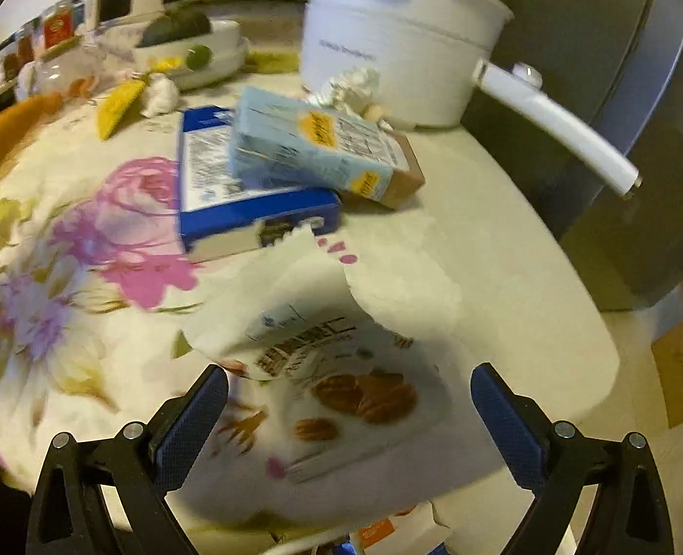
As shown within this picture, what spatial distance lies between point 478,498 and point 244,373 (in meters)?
0.127

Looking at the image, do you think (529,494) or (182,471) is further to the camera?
(529,494)

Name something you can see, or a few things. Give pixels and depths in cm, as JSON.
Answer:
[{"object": "wrapper", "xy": [341, 400], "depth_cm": 12.4}]

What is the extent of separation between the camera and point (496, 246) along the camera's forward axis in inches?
8.09

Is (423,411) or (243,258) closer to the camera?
(423,411)

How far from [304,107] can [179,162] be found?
90 mm

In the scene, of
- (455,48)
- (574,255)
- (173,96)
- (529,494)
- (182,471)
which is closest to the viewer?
(182,471)

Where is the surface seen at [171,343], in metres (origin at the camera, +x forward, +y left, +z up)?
(0.126, 0.083, -0.031)

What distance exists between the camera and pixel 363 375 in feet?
0.430

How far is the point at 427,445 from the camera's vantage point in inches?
4.63

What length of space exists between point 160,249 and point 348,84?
0.182 metres

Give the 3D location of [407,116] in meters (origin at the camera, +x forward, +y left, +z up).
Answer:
(0.278, -0.068, 0.170)

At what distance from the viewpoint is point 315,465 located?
10.6 centimetres

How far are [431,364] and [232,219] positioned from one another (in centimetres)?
12.5

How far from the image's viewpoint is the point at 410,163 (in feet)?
0.593

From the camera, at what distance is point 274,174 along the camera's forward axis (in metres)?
0.150

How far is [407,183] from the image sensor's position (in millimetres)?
179

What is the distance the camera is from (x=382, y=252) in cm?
18.1
